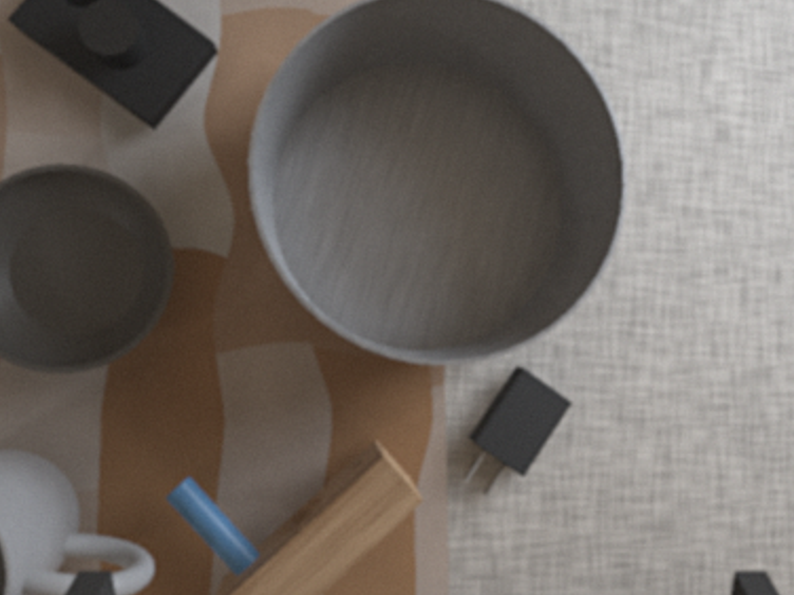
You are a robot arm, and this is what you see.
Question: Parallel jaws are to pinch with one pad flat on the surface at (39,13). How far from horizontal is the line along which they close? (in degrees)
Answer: ~90 degrees

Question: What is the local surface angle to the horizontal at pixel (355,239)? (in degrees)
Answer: ~0 degrees

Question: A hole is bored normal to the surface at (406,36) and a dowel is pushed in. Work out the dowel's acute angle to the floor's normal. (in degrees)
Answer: ~88 degrees

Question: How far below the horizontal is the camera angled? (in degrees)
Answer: ~84 degrees

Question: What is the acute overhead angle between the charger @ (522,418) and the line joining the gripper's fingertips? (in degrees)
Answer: ~55 degrees

